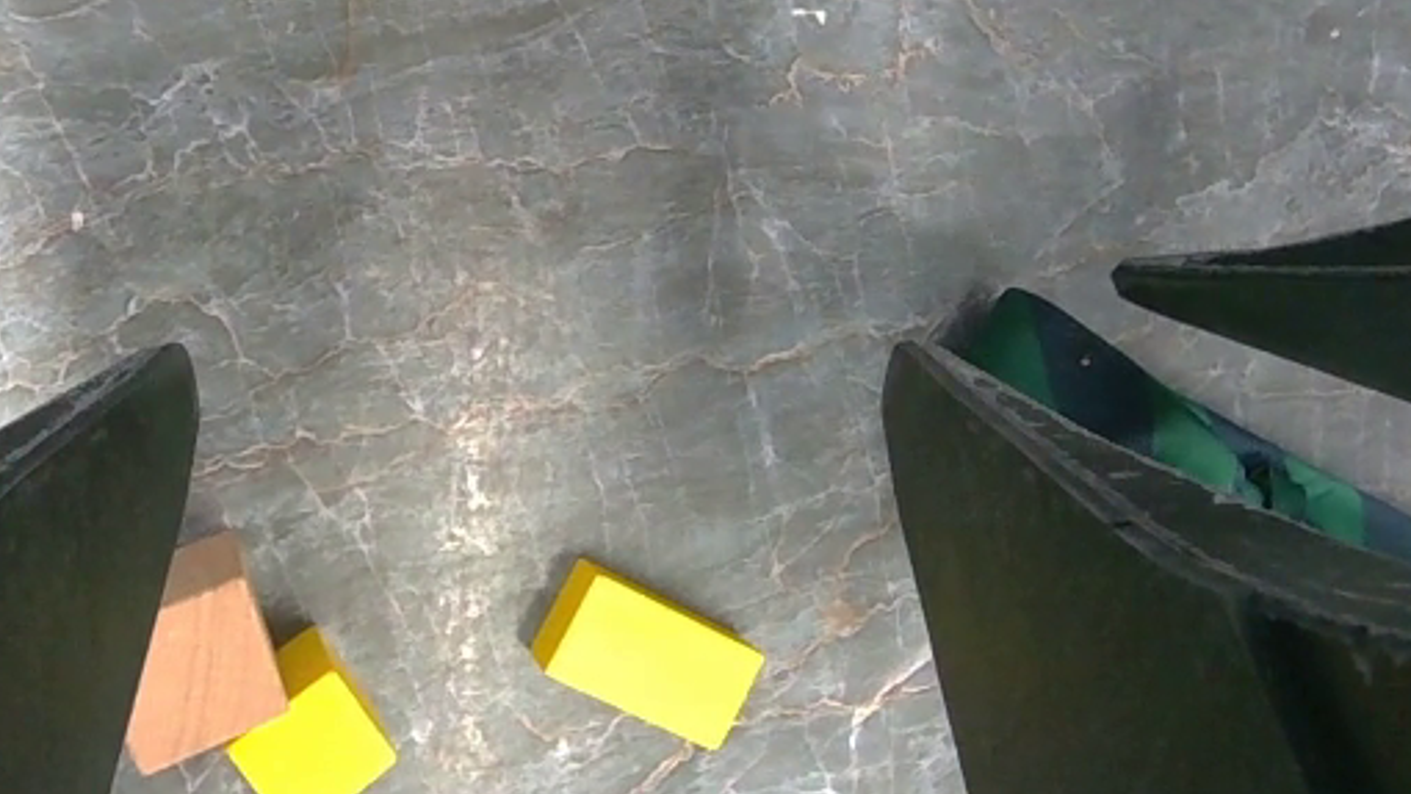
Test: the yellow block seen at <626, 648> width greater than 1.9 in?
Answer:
No
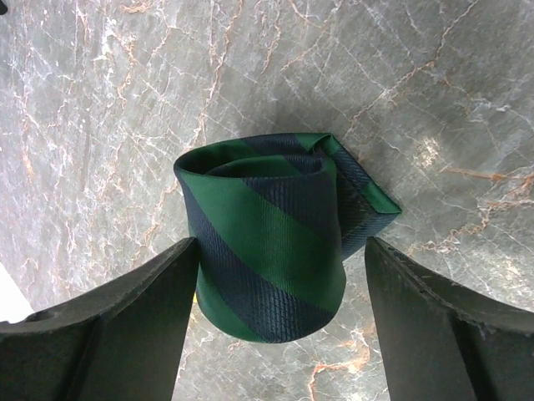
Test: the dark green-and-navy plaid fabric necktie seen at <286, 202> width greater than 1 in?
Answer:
Yes
